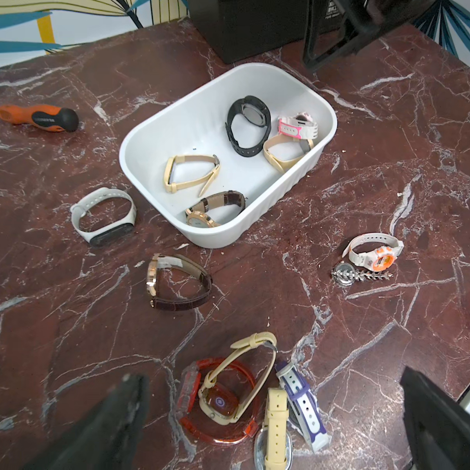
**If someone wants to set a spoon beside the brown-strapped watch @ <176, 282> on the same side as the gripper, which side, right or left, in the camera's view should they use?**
right

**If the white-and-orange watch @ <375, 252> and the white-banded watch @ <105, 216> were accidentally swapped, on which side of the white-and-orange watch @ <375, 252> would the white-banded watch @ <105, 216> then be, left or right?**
right

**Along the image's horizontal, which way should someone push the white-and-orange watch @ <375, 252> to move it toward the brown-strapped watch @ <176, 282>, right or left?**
left

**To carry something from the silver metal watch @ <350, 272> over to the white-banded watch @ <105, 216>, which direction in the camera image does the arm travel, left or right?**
left

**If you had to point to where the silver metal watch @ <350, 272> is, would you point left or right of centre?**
right

